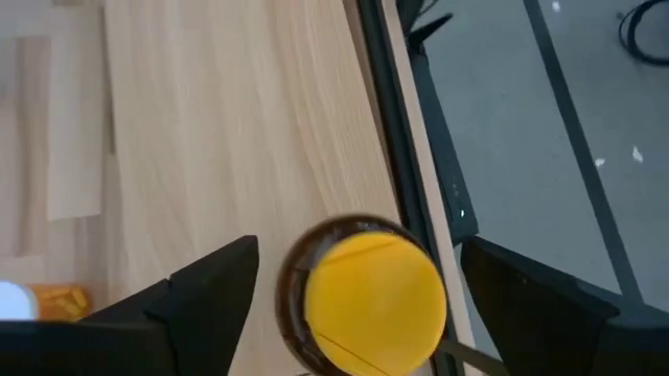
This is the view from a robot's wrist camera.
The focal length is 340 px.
[request] With the yellow cap near 374,299 as the reference, is the white cap near 17,297 to its left or right in the image?
A. right
B. left
[reply] B
[request] If someone dragged the white cap near 17,297 to the yellow cap near 374,299, would that drag bring the object closer to the camera or farther from it?
A. farther
B. closer
[reply] B
[request] up or down in the image to move the gripper away from the yellow cap near 374,299?
A. down
B. up
[reply] B
